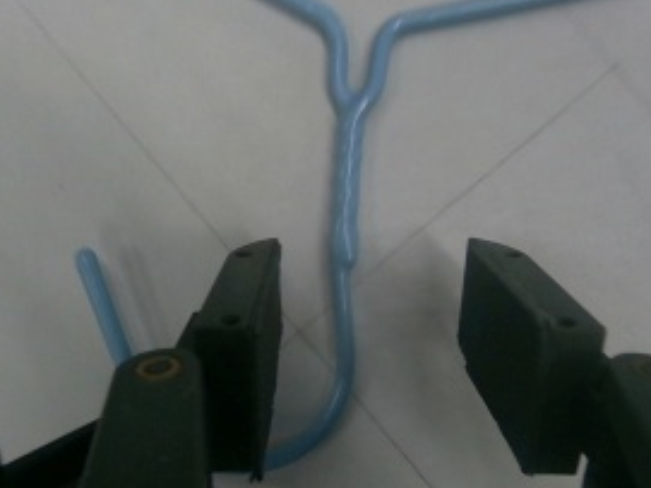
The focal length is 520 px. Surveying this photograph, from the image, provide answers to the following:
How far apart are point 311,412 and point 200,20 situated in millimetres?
92

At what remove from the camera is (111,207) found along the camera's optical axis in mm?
119

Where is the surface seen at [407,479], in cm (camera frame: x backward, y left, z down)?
(-11.7, -1.9, 5.4)

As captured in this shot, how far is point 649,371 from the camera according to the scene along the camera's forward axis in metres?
0.065

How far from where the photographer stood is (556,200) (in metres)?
0.117

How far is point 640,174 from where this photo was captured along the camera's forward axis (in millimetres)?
117

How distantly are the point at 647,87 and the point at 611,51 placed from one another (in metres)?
0.011

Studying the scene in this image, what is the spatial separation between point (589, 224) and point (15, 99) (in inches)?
5.24

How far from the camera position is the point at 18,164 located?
11.9 cm

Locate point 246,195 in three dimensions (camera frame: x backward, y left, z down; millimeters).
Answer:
(-118, 18, -11)

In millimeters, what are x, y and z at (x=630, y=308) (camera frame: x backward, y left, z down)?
(-117, -69, 15)

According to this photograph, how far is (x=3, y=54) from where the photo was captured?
11.9 centimetres

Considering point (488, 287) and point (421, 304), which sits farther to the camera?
point (421, 304)

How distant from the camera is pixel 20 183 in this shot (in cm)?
11.9

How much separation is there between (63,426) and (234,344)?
75 millimetres

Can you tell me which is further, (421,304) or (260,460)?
(421,304)

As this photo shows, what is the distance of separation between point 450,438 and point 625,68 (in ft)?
0.301

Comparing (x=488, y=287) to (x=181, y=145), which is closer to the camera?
(x=488, y=287)

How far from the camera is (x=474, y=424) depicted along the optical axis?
0.117m

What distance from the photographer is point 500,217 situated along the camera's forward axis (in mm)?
117
